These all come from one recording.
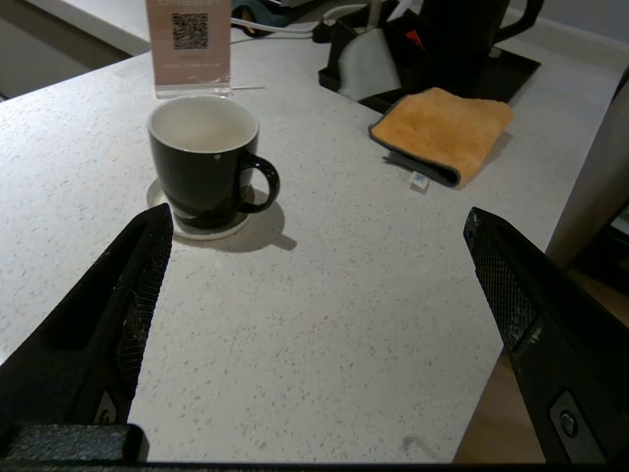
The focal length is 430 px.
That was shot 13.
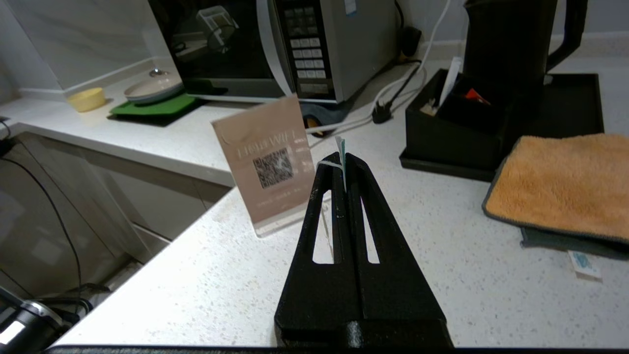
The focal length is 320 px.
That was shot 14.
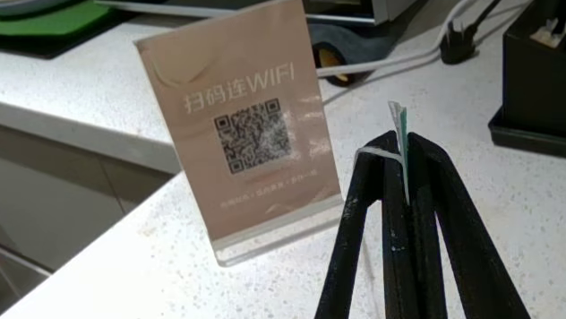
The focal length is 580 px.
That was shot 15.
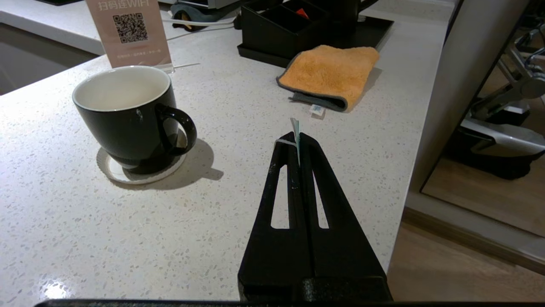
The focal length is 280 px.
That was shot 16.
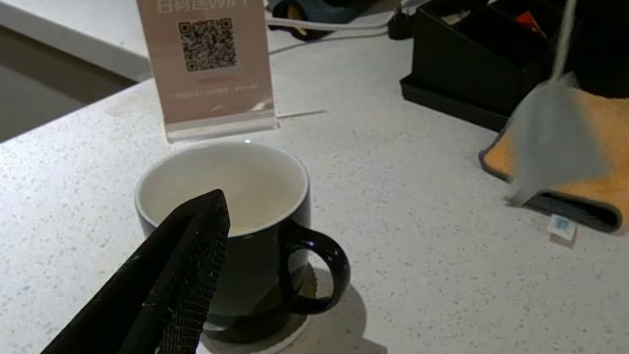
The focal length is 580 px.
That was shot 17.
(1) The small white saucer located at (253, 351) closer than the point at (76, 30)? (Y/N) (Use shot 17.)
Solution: Y
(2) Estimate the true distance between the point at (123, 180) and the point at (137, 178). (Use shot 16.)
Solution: 1.4cm
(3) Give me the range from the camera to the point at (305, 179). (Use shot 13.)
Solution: 46.8cm
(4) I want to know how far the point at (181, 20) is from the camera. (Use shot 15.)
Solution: 84.5cm
